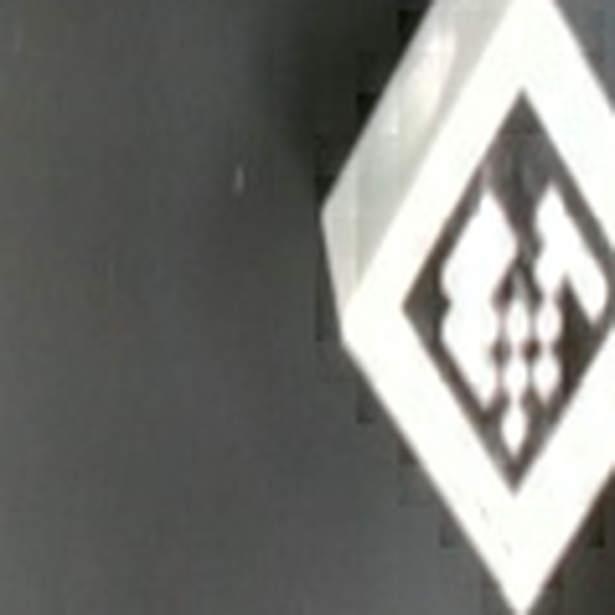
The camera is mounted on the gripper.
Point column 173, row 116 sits 11.8 cm from the camera.
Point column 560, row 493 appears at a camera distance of 9.9 cm.
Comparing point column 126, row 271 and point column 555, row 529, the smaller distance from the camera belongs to point column 555, row 529.
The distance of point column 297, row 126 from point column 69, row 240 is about 3.5 cm.
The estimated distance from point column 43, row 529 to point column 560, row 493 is 7.8 cm.
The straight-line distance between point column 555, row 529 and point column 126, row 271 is 6.4 cm.
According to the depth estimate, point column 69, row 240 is 12.1 cm from the camera.
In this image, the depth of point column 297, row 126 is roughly 12.0 cm.
